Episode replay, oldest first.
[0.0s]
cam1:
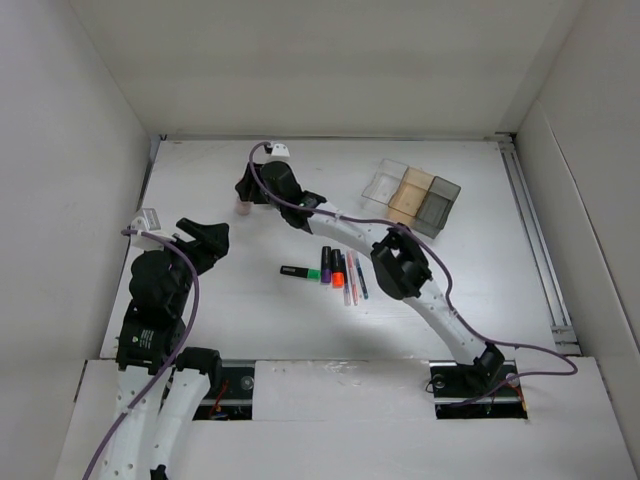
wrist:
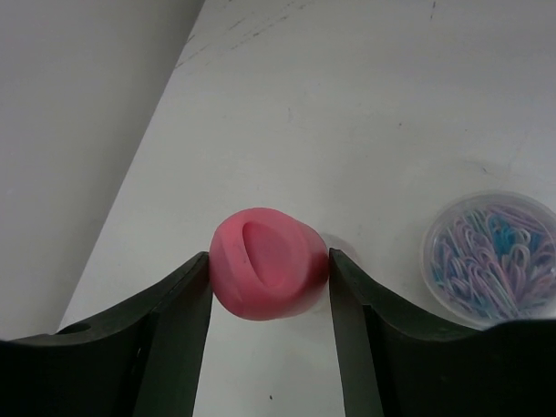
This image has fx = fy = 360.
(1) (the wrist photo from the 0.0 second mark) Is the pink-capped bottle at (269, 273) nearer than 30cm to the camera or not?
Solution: yep
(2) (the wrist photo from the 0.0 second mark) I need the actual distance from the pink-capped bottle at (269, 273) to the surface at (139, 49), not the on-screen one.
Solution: around 41.8cm
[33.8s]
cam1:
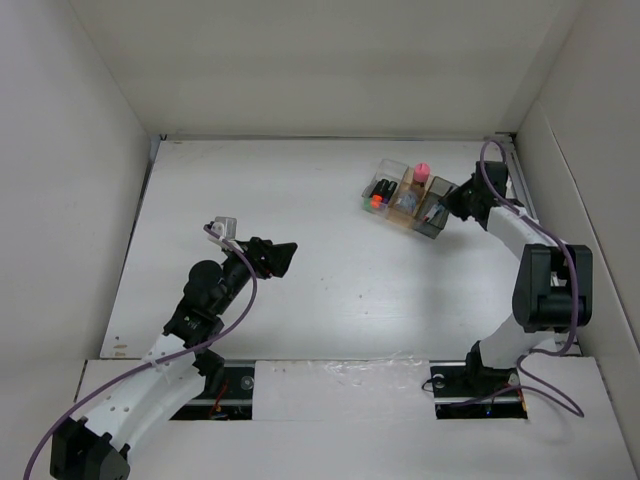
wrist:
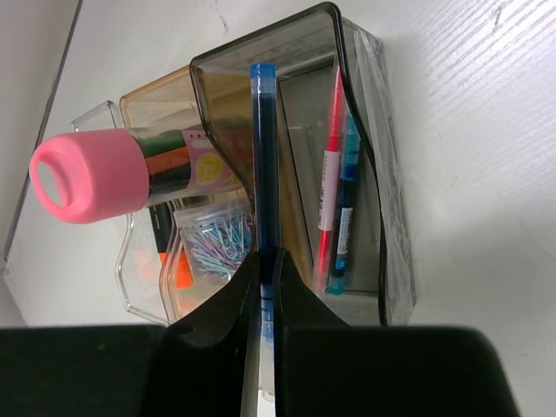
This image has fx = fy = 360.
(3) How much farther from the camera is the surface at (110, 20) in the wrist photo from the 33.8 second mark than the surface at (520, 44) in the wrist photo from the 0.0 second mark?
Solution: 10.5cm
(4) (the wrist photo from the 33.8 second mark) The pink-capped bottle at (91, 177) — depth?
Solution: around 15.3cm
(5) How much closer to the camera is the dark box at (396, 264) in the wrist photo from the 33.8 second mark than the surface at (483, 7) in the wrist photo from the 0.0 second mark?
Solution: 5.8cm
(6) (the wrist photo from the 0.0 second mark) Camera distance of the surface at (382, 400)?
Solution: around 6.1cm
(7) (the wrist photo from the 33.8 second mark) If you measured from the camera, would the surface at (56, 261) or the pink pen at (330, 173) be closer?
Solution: the pink pen at (330, 173)
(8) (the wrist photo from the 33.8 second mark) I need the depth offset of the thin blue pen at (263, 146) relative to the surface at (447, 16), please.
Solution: around -3.3cm
